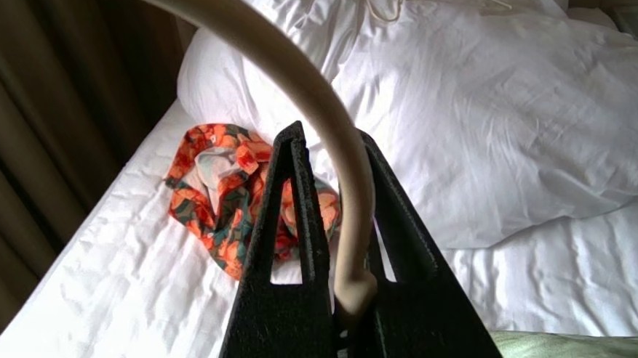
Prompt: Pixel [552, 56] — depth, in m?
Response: 0.791 meters

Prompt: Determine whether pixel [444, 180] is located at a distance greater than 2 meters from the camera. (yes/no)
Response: no

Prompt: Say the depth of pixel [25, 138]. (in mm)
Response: 1401 millimeters

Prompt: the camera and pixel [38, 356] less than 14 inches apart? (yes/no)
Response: no

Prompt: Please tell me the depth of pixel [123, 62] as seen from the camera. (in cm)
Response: 179.6 centimeters

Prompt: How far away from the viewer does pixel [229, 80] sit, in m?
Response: 1.010 meters

